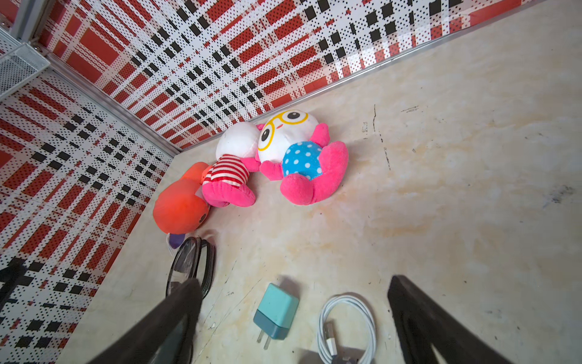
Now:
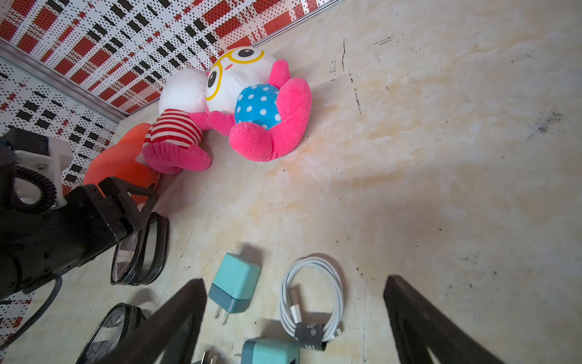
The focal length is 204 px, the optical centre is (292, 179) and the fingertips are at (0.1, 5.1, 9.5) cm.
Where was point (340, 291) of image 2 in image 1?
[373, 330]
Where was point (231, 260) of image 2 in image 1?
[274, 290]
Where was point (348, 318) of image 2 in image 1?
[380, 356]
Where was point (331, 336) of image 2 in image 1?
out of view
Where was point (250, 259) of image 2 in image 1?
[290, 291]
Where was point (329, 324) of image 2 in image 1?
[363, 359]
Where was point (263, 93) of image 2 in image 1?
[307, 149]
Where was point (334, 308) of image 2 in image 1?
[367, 345]
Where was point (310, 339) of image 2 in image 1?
out of view
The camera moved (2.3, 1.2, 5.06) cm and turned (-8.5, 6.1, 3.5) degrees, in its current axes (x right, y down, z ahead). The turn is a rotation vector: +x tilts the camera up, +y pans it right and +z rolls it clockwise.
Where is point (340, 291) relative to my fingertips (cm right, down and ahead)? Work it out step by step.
Same point in image 1: (373, 330)
Lens distortion: small, but non-square pixels can throw off triangulation
Estimated depth ≈ 18.2 cm
Right of the camera ≈ 4.2 cm
Down from the camera ≈ 9.4 cm
Offset = (right, down, depth) − fingertips = (4.2, 9.4, 18.2) − (0.1, 5.1, 9.5) = (4.1, 4.3, 8.7) cm
Between the fingers? no
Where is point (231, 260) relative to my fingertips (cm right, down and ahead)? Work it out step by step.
Same point in image 1: (274, 290)
Lens distortion: small
With the camera's turn undone = (274, 290) rotated by (8.5, -6.1, -3.5) degrees = (259, 256)
Parallax in x = 259 − 231 = 28 px
Pixels from centre = 259 − 292 = -33 px
Depth = (focal length × move right − pixels from centre × move ahead) / parallax = (204 × 2.3 − (-33) × 5.06) / 28 = (469.2 − (-166.98)) / 28 = 636.18 / 28 = 22.7 cm
Right of the camera ≈ -6.9 cm
Down from the camera ≈ 8.5 cm
Offset = (right, down, depth) − fingertips = (-6.9, 8.5, 22.7) − (0.1, 5.1, 9.5) = (-7.0, 3.4, 13.2) cm
Between the fingers? no
